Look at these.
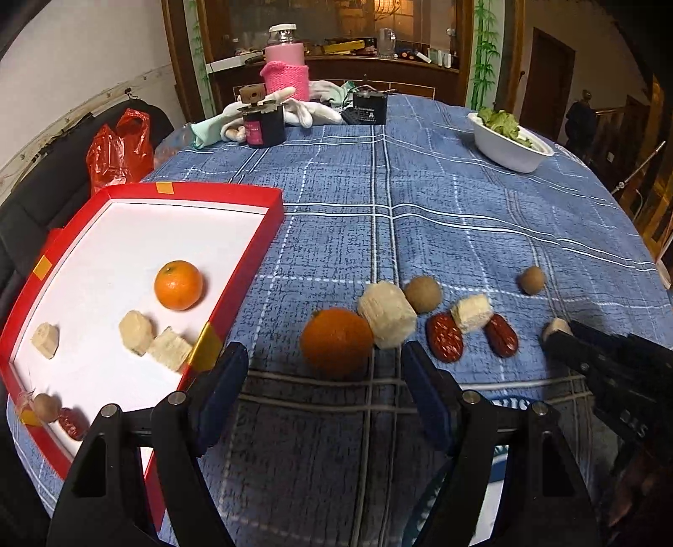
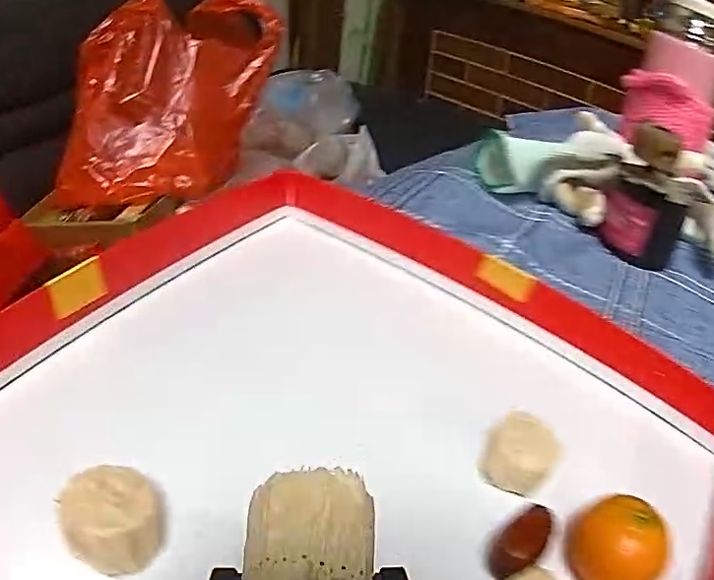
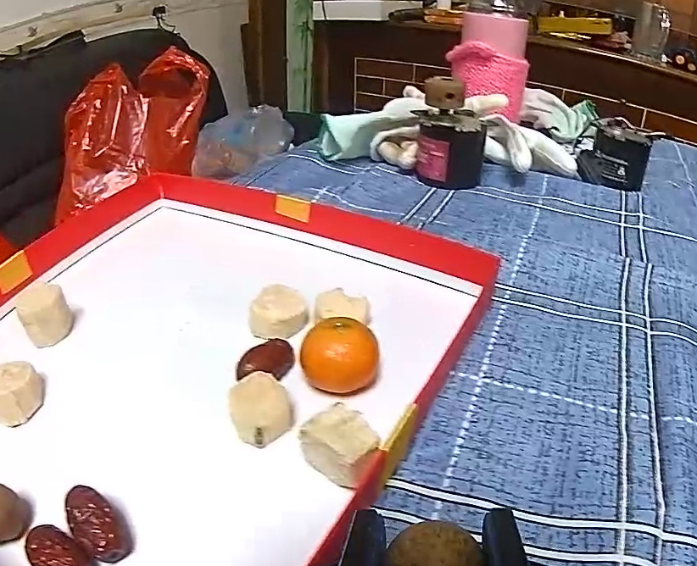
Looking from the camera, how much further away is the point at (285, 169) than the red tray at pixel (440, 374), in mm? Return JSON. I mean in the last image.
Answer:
{"answer_mm": 233}
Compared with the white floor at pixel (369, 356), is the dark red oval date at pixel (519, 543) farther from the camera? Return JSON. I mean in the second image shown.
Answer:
{"answer": false}
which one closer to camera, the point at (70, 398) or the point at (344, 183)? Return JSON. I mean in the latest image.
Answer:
{"answer": "point at (70, 398)"}
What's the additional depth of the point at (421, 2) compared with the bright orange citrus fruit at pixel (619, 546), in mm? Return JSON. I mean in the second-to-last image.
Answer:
{"answer_mm": 1144}
